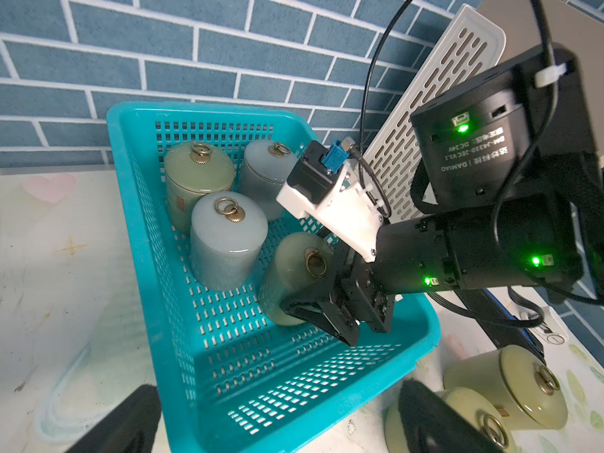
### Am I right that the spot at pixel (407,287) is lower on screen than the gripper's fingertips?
No.

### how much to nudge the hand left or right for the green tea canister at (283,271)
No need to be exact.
Estimate: 4 millimetres right.

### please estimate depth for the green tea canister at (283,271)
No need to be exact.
Its depth is about 253 millimetres.

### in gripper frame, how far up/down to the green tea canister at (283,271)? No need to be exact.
Move the gripper 51 millimetres down.

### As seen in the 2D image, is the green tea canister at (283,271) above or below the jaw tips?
In the 2D image, the green tea canister at (283,271) is above the jaw tips.

